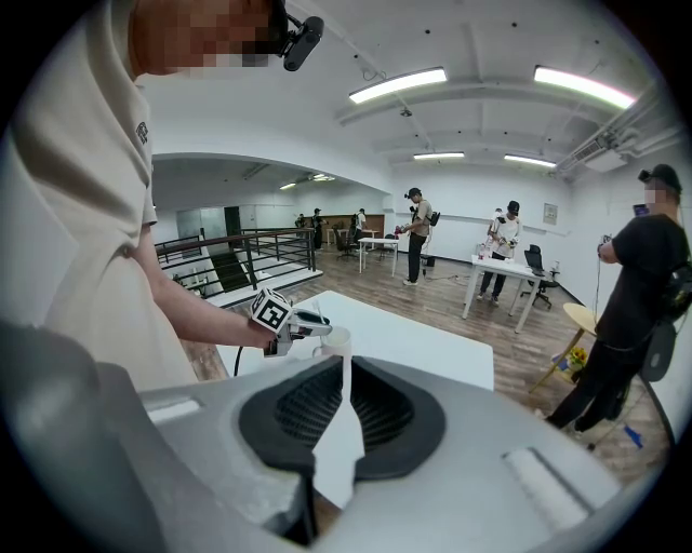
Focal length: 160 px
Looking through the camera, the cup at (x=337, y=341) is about 43 cm away.
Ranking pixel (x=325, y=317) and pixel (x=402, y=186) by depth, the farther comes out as pixel (x=402, y=186).
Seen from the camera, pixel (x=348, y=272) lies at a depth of 362 cm.
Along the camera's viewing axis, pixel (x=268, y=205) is 567 cm out.
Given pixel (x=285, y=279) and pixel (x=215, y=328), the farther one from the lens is pixel (x=285, y=279).
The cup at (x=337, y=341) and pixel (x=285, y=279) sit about 287 cm from each other.
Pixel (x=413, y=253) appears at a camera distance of 276 cm.
